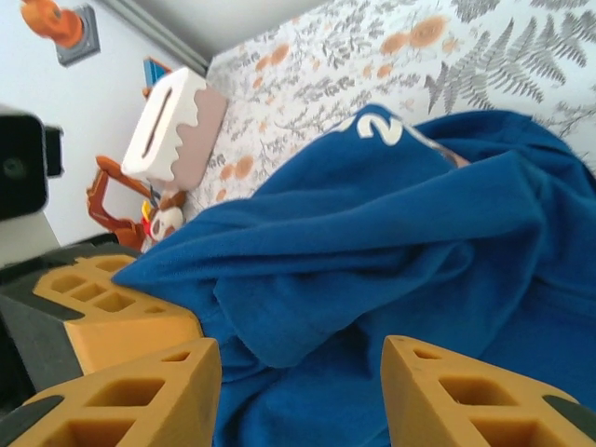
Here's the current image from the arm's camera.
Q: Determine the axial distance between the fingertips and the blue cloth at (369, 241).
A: 1.6 in
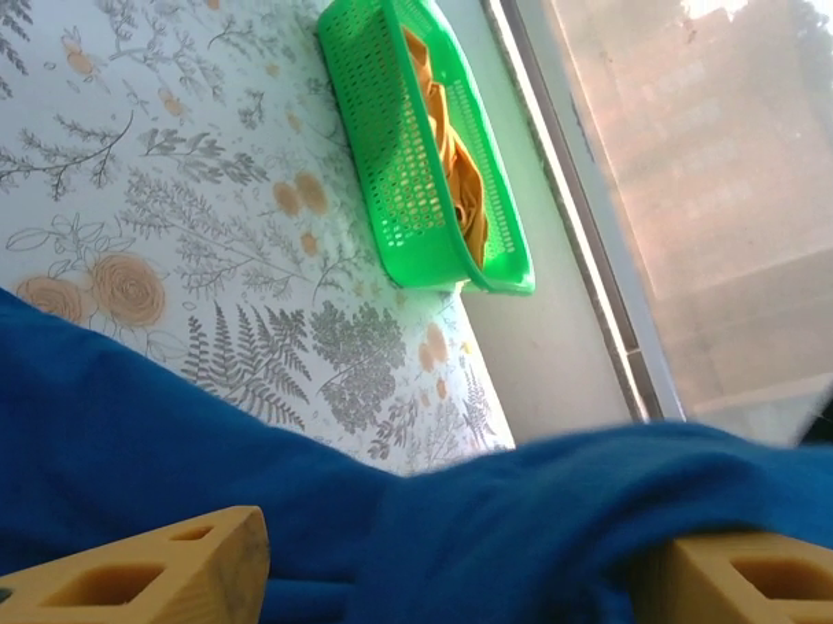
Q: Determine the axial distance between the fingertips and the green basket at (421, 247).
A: 16.4 in
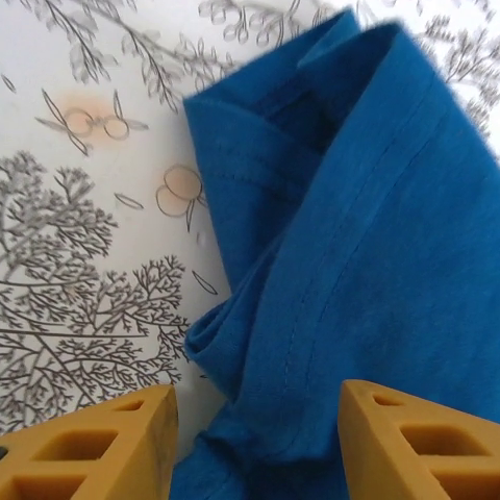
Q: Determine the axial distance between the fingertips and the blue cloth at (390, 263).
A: 0.7 in
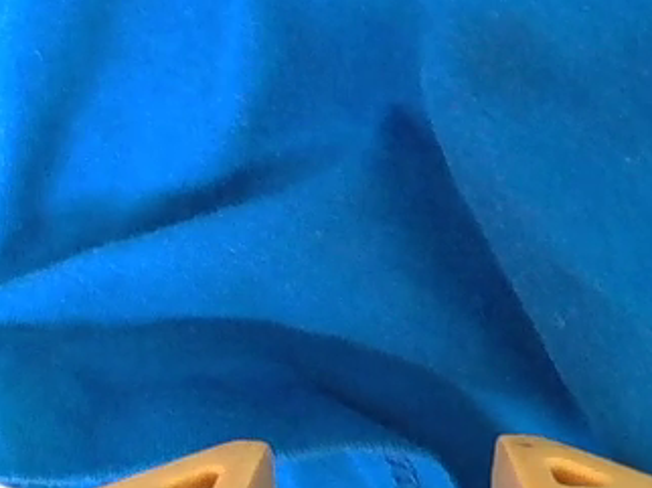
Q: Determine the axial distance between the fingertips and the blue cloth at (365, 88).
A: 1.3 in
